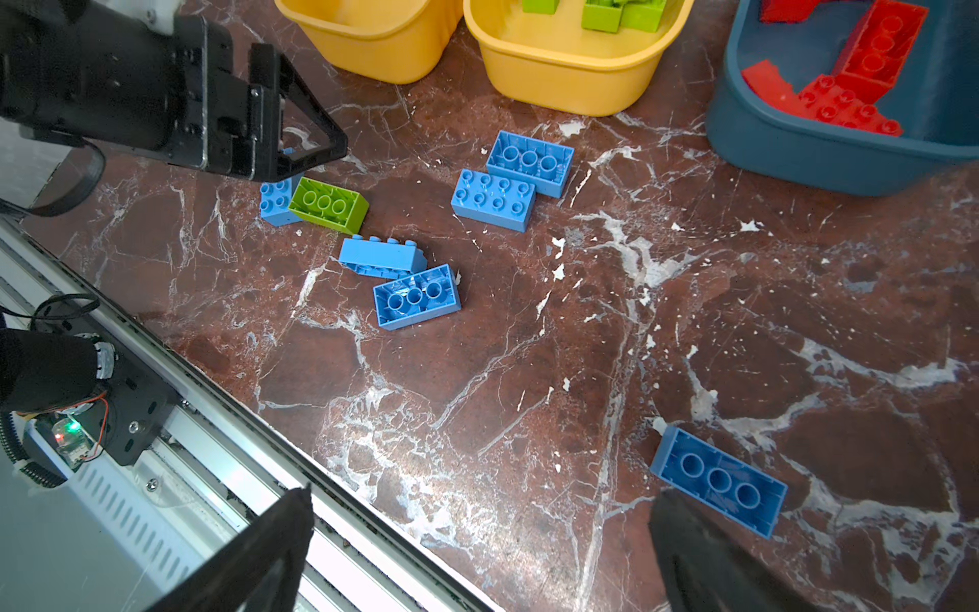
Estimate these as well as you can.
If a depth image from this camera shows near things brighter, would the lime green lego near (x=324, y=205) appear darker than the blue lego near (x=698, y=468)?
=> Yes
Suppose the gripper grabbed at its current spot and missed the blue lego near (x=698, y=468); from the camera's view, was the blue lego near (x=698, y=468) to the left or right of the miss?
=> Right
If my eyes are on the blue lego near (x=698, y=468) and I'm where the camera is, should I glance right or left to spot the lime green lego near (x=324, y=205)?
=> Left
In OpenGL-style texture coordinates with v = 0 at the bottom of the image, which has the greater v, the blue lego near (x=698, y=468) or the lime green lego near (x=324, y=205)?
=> The lime green lego
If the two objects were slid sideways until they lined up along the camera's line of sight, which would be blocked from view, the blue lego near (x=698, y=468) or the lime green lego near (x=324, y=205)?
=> The lime green lego
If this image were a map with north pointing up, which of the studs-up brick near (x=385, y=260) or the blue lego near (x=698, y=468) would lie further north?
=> The studs-up brick
